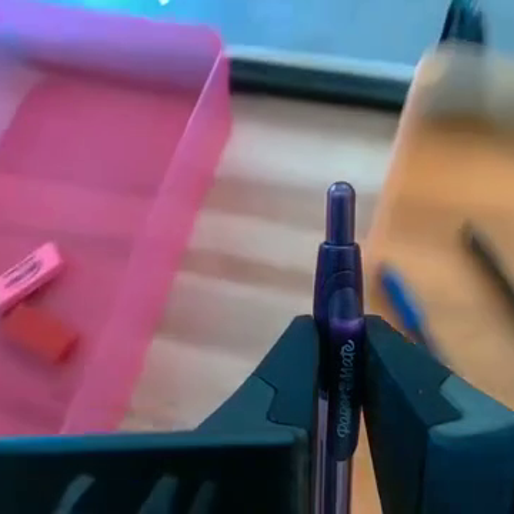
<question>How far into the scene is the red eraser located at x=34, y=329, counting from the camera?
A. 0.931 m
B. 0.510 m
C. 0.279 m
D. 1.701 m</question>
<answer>C</answer>
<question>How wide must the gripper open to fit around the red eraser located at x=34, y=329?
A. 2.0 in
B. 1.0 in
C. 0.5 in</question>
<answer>B</answer>
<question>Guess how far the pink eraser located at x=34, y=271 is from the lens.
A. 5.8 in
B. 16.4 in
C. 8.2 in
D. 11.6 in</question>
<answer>D</answer>
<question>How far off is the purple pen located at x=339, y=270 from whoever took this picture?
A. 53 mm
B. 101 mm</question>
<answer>B</answer>
